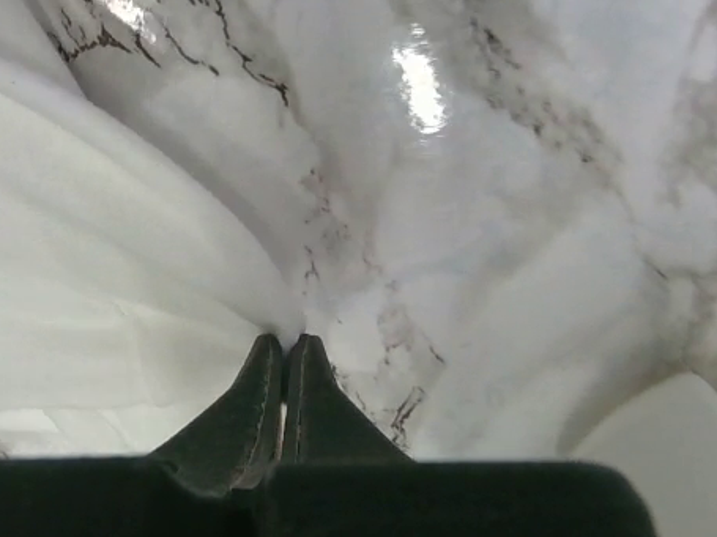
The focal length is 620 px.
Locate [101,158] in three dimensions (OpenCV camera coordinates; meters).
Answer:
(-0.062, -0.027, 0.146)

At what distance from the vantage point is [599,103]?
14.7 centimetres

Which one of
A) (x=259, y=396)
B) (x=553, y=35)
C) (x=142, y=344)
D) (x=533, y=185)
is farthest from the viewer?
(x=142, y=344)

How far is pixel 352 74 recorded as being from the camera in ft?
0.458

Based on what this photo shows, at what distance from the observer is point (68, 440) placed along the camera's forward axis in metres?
0.206

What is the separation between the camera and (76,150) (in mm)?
144

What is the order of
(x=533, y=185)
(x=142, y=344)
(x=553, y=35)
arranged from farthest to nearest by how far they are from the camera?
(x=142, y=344)
(x=533, y=185)
(x=553, y=35)

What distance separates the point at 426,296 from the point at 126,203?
0.086 m

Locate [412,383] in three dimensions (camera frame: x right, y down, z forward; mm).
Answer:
(17, 37, 201)

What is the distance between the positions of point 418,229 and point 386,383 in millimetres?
59

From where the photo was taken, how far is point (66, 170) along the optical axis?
0.481 ft

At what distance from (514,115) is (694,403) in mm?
97

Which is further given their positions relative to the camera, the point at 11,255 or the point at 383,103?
the point at 11,255

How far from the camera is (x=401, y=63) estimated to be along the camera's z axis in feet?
0.455

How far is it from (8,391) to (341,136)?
134mm

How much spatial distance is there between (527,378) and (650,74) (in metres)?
0.099

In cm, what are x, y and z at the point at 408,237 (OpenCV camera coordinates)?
(1.3, -0.8, 16.7)

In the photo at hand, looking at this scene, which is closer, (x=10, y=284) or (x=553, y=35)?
(x=553, y=35)

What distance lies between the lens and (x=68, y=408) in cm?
19.5

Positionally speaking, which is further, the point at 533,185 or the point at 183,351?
the point at 183,351

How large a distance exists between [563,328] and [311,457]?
0.130 m

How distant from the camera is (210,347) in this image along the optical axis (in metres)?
0.182

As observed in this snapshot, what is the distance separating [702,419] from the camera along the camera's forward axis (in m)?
0.173
